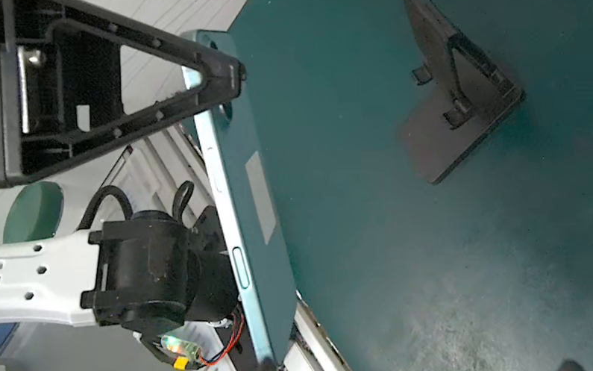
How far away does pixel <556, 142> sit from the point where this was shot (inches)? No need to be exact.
15
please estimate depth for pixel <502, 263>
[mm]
385
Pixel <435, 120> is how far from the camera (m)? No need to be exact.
0.45
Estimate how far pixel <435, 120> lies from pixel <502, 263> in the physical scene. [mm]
133
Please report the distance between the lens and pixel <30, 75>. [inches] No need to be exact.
8
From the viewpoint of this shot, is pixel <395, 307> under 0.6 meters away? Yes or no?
yes
